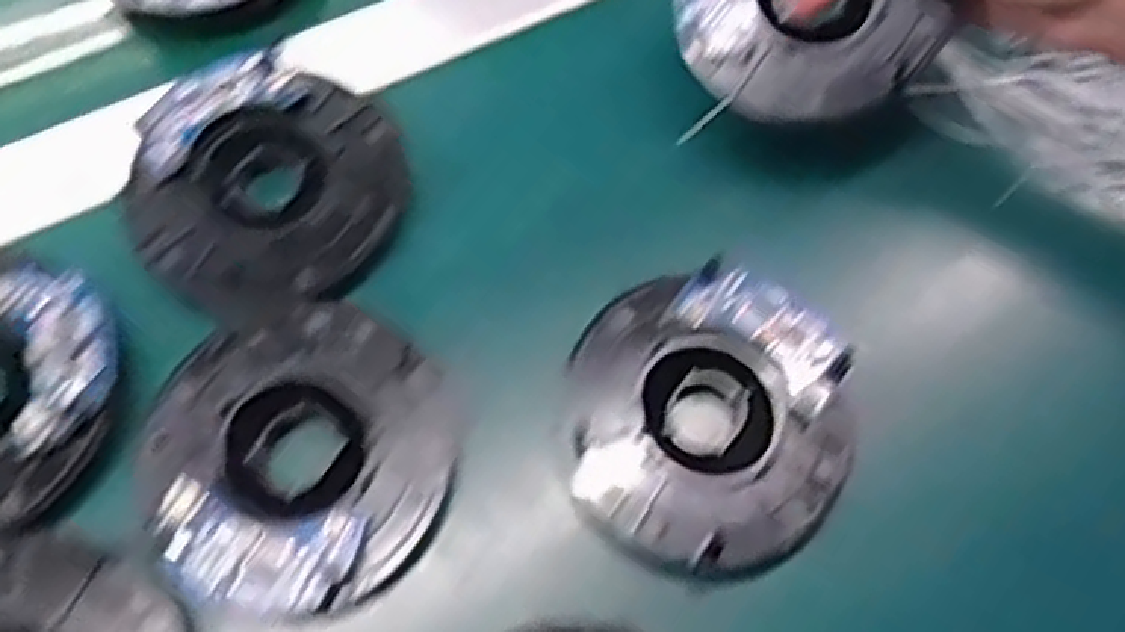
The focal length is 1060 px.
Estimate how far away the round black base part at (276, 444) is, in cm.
35.7
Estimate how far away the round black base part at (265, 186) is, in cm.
39.9
